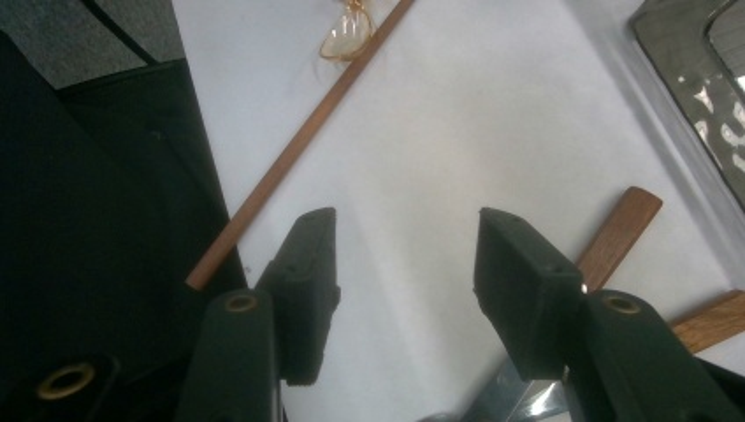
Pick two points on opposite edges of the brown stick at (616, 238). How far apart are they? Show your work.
Real size ≈ 1.5 cm
Endpoints: (601, 228), (629, 248)
Size in the image = √((629 - 601)² + (248 - 228)²) = 34 px
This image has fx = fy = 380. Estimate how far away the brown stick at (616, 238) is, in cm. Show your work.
Depth = focal length × real size / size in the image = 380 × 1.5 / 34 = 16.8 cm
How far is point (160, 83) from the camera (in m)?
0.328
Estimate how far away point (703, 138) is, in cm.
19.6
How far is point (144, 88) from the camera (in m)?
0.329
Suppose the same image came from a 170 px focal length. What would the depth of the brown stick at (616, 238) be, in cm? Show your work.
Depth = focal length × real size / size in the image = 170 × 1.5 / 34 = 7.5 cm
